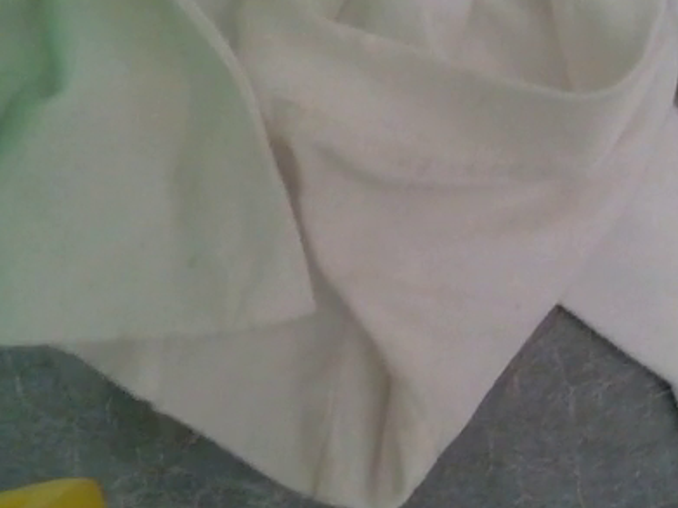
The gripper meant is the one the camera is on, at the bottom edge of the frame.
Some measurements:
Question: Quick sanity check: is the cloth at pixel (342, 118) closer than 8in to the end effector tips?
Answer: Yes

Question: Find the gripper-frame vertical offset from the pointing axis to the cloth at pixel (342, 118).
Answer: 0.9in up

